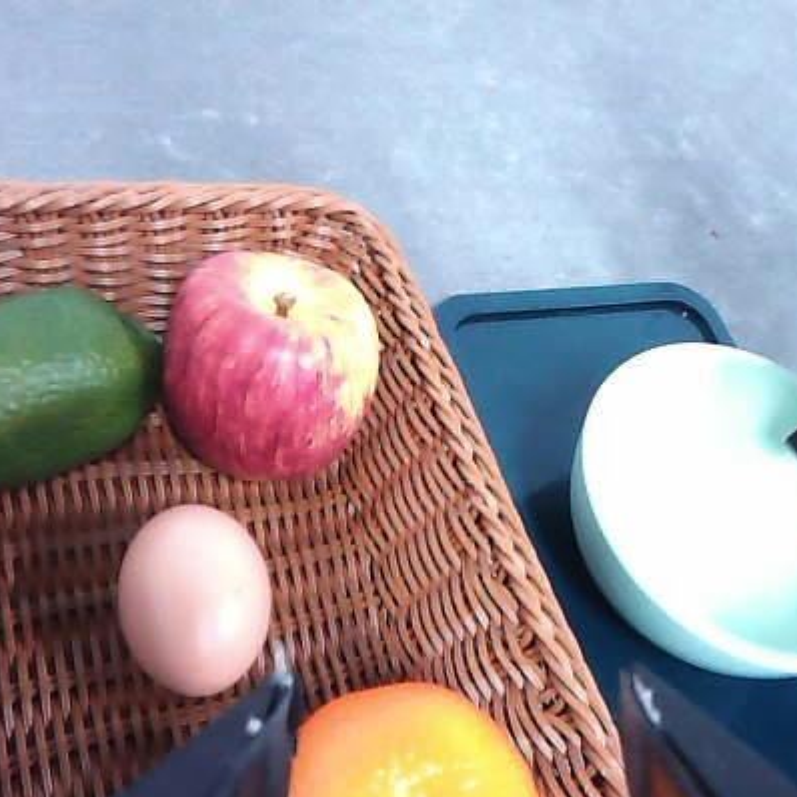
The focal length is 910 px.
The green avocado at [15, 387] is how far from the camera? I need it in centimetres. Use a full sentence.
From where the picture was taken, the green avocado at [15, 387] is about 26.6 cm away.
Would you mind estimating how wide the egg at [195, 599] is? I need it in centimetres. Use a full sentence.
The egg at [195, 599] is approximately 4.3 cm in width.
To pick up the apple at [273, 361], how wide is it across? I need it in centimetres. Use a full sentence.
The apple at [273, 361] has a width of 6.9 cm.
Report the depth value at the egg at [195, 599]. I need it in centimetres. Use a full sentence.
The distance from the camera to the egg at [195, 599] is 26.2 cm.
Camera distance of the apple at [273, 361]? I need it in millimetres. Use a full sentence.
The camera is separated from the apple at [273, 361] by 279 mm.
